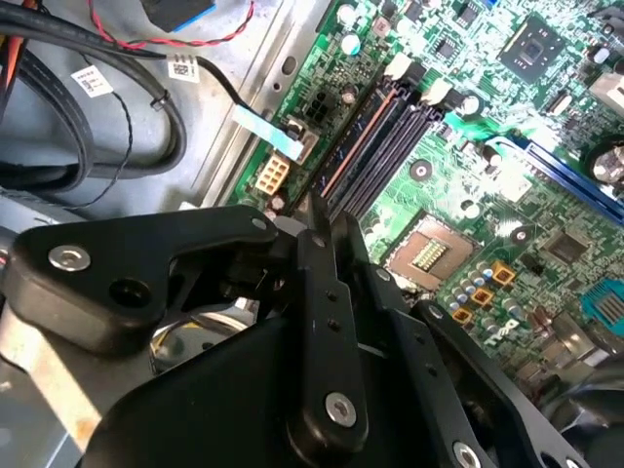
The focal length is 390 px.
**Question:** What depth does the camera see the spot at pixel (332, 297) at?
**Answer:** Around 9.3 centimetres

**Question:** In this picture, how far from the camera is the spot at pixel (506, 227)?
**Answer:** Around 22.2 centimetres

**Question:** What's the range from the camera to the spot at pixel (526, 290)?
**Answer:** Around 24.4 centimetres

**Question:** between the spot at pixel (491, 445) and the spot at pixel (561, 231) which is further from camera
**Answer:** The spot at pixel (561, 231)

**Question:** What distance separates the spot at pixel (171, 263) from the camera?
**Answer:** Around 7.9 centimetres

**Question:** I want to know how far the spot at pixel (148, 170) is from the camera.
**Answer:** Around 21.1 centimetres

